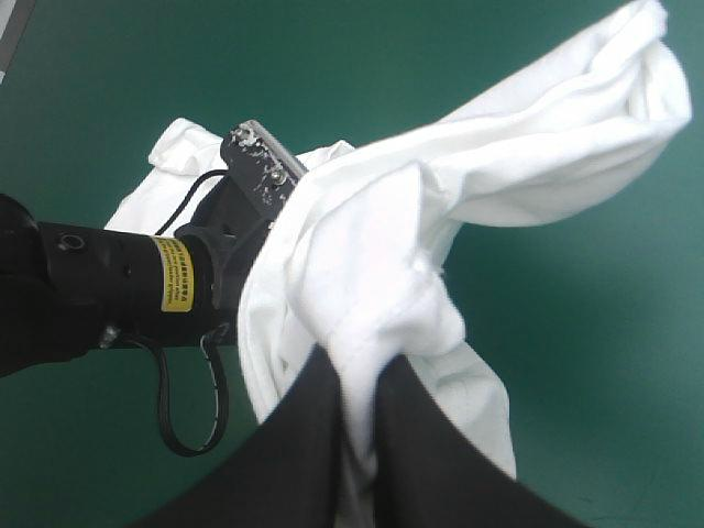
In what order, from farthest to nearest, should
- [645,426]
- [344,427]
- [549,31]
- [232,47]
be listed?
1. [232,47]
2. [549,31]
3. [645,426]
4. [344,427]

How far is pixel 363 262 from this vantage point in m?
0.11

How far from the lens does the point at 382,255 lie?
0.11m

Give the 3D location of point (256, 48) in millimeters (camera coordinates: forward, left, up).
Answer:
(501, 86, 174)

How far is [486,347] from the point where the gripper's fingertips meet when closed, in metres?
0.24

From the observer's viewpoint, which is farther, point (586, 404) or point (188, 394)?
point (188, 394)

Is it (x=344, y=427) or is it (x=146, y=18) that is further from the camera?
(x=146, y=18)

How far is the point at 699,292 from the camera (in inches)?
11.80

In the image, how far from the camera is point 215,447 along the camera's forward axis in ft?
1.36

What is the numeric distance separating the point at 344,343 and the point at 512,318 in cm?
26.2

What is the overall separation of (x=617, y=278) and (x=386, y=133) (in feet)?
0.62

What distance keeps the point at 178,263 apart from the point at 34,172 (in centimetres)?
43.1

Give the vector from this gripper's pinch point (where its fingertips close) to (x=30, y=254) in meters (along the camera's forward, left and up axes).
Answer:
(0.119, 0.142, 0.025)

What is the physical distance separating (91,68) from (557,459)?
598mm

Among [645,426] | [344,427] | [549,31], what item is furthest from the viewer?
[549,31]

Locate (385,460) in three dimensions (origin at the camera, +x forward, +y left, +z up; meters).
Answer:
(0.083, -0.005, -0.034)

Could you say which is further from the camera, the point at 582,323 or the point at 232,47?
the point at 232,47

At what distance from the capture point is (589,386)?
31.1 cm

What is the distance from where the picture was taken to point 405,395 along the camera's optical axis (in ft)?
0.31

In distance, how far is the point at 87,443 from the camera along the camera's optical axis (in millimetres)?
475

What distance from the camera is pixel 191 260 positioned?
29.1 cm

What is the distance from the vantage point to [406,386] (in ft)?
0.32

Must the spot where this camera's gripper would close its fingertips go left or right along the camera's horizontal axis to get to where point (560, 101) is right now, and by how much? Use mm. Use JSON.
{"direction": "right", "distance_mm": 52}

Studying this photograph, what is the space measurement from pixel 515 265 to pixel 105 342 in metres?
0.24

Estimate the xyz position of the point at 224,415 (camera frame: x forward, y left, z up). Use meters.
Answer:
(0.407, 0.094, -0.132)

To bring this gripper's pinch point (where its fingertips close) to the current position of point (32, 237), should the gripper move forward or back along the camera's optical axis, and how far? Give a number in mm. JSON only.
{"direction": "forward", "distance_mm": 124}

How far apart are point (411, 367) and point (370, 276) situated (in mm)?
20
